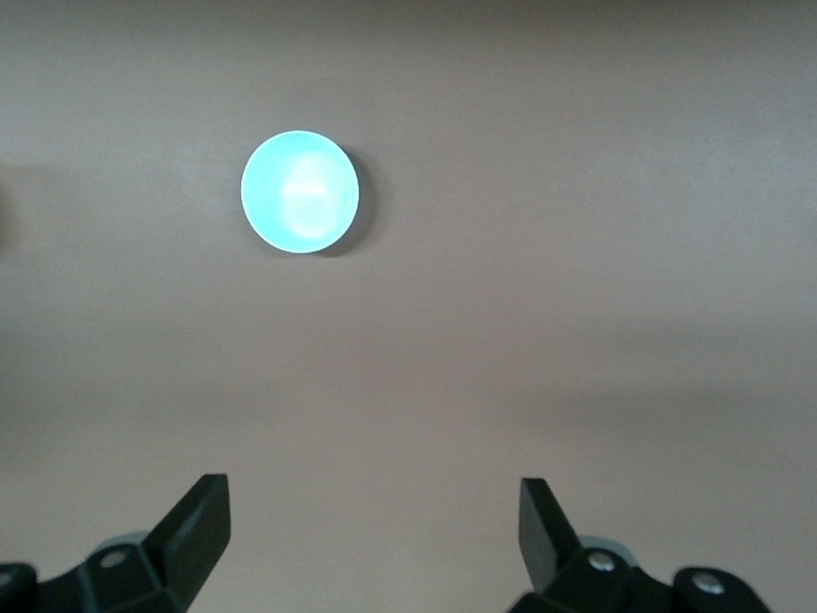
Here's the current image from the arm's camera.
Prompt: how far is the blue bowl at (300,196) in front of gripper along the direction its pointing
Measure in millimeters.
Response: 387

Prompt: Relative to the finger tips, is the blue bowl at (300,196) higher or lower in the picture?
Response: higher

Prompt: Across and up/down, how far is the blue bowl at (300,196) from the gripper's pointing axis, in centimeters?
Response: 10.5 to the left; 13.7 up

